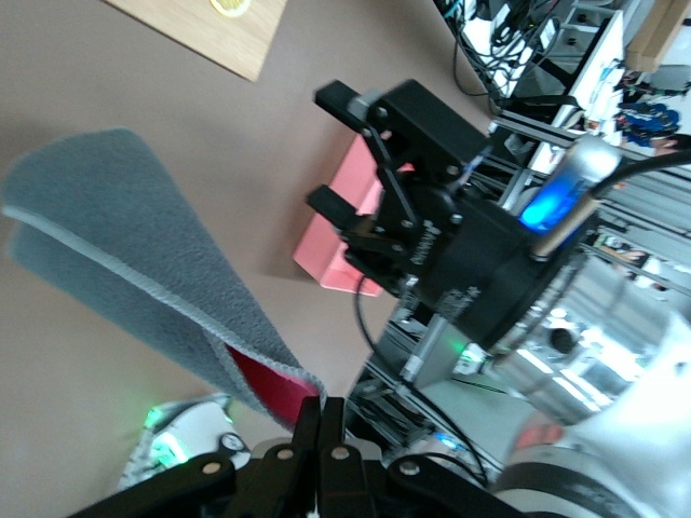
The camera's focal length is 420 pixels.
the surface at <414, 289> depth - 0.320 m.
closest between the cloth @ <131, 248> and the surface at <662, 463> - The cloth @ <131, 248>.
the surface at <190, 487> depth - 0.101 m.
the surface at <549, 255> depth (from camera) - 0.265 m.
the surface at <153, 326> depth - 0.199 m.
